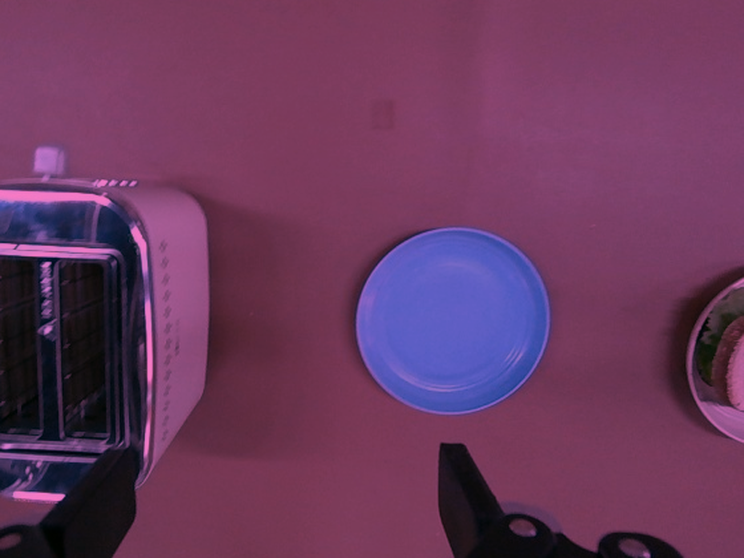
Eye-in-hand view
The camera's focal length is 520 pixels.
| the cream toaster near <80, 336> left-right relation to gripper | Left |
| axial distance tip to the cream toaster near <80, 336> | 23.7 centimetres |
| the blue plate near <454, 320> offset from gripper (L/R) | Right by 15.0 centimetres |
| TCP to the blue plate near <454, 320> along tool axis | 38.1 centimetres |
